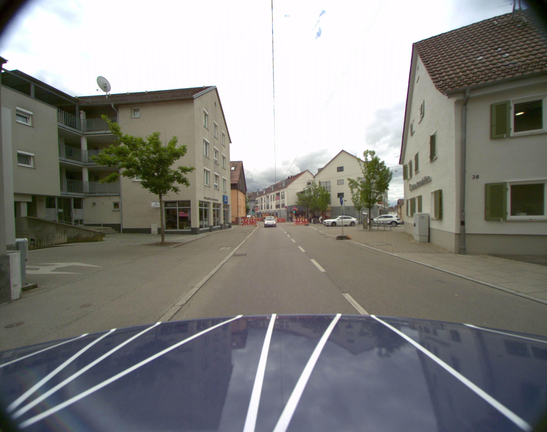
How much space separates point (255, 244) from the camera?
38.4ft

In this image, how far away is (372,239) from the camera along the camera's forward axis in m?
13.3

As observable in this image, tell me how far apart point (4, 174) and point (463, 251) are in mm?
11609

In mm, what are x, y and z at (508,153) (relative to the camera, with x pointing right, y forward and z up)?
(7127, 5862, 1979)

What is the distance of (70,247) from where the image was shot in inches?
418

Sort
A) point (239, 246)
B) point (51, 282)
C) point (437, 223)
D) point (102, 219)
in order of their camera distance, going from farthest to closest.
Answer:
1. point (102, 219)
2. point (239, 246)
3. point (437, 223)
4. point (51, 282)

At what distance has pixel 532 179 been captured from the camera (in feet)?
18.6

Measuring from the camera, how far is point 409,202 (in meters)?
13.5

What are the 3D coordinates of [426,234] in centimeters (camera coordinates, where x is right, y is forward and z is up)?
(716, 906, -78)

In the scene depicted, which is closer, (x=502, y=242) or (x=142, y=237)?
(x=502, y=242)

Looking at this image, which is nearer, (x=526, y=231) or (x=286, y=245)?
(x=526, y=231)

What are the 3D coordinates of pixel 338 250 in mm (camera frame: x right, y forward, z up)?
(3320, 9994, -1654)

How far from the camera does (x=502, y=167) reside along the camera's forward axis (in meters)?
5.93

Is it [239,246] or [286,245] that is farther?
[286,245]

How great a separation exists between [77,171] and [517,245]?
1138 inches

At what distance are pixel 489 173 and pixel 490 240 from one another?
209 cm

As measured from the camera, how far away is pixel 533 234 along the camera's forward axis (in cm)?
568

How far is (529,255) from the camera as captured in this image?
5.76 meters

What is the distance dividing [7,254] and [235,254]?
625cm

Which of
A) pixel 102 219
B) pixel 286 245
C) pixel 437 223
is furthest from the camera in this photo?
pixel 102 219

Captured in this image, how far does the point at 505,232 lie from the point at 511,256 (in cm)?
74

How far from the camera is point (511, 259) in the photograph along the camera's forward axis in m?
5.93

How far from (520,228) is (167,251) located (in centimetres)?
1323
